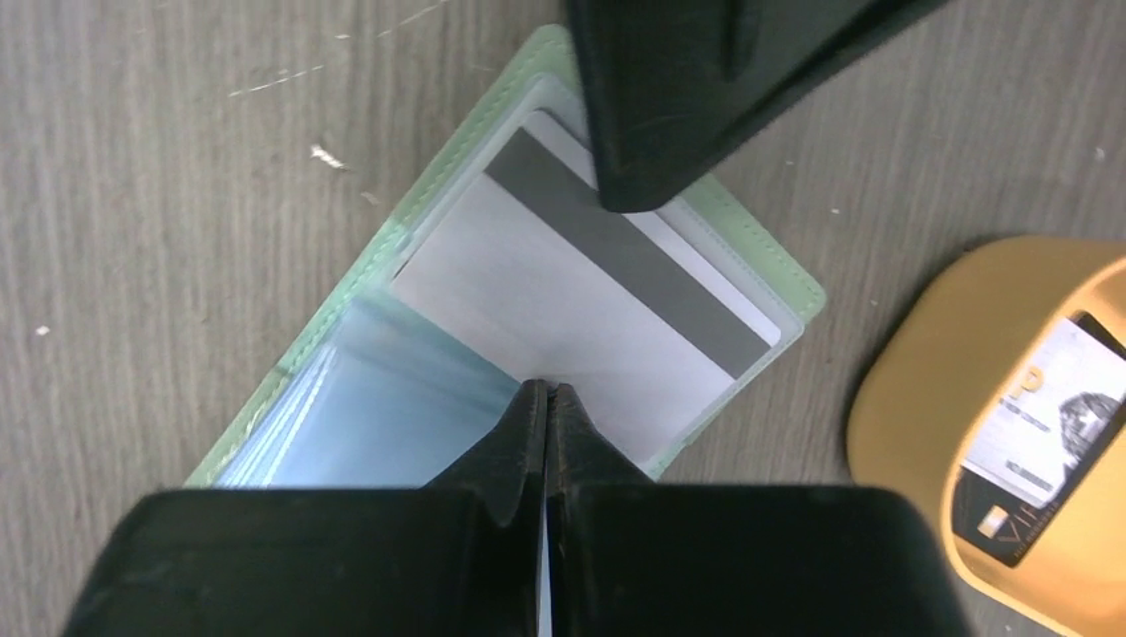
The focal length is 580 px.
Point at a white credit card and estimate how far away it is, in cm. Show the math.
Pixel: (1037, 431)
Endpoints: (1000, 485), (1101, 344)
Size in pixels = √((1101 - 1000)² + (485 - 344)²) = 173 px
Real size ≈ 5.6 cm
Distance from the camera = focal length × real size / size in pixels = 580 × 5.6 / 173 = 18.8 cm
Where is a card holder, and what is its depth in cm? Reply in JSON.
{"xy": [381, 394], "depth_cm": 14.4}
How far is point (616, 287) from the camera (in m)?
0.145
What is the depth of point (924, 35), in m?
0.155
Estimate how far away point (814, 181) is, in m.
0.158
